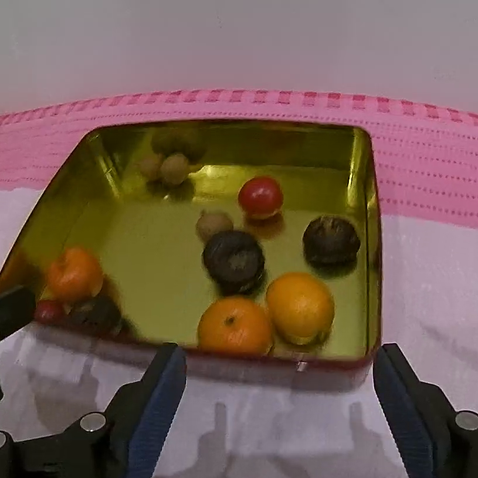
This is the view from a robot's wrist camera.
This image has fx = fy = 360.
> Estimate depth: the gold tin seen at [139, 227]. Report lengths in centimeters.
26.7 cm
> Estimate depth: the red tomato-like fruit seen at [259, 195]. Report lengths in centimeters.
24.5 cm
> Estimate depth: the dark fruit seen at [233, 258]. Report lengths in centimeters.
21.6 cm
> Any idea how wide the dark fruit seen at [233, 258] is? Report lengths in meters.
0.036 m
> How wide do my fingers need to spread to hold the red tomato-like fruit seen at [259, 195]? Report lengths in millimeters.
30 mm
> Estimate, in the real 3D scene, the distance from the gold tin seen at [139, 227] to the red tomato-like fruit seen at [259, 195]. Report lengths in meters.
0.100 m
